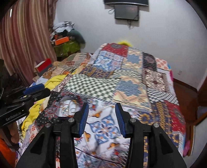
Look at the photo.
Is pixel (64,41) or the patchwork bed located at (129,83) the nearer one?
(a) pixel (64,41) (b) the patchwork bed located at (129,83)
(b)
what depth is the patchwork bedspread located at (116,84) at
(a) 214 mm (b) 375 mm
(b)
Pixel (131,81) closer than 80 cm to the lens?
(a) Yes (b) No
(a)
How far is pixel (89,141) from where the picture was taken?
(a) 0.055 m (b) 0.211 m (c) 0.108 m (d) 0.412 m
(b)
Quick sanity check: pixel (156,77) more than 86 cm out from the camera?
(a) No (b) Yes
(a)
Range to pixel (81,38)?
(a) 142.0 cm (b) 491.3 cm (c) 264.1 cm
(a)
